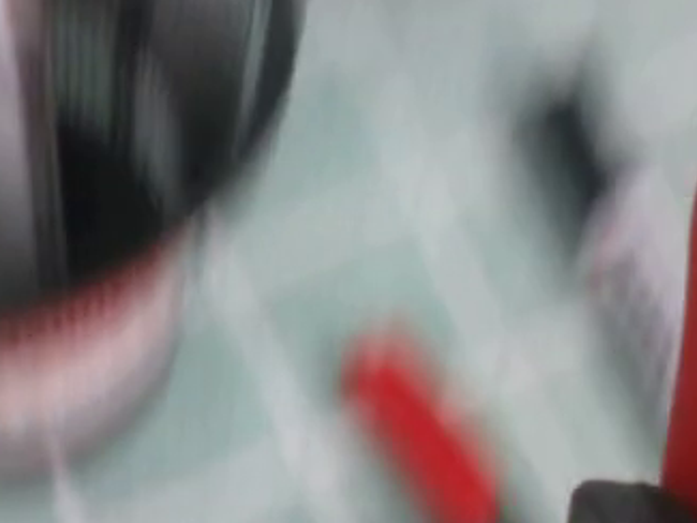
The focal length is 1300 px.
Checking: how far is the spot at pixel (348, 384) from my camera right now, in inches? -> about 10.9 inches
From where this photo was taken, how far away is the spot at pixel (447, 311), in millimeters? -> about 286 millimeters
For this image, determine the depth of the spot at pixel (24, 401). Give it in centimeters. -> about 21.3 centimeters
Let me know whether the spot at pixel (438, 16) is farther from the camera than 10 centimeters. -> yes
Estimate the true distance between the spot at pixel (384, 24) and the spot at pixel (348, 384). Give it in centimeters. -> about 8.7 centimeters
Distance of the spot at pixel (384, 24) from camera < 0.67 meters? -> yes
